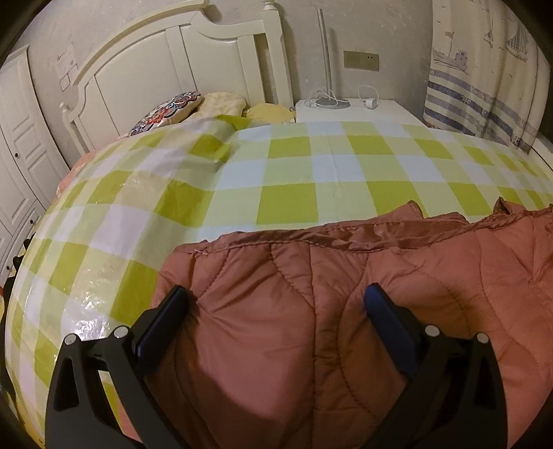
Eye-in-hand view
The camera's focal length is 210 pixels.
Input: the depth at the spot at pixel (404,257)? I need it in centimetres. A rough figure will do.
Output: It's roughly 12 centimetres from the lens.
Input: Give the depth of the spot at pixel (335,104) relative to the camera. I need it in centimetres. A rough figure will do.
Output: The depth is 78 centimetres.
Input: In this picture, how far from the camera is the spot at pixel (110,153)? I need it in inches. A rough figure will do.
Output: About 11 inches.
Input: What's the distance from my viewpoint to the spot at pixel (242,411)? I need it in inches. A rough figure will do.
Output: Approximately 3 inches.
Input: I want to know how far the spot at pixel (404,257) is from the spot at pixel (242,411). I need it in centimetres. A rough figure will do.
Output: Just about 13 centimetres.
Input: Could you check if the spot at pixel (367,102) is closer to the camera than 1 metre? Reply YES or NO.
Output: YES
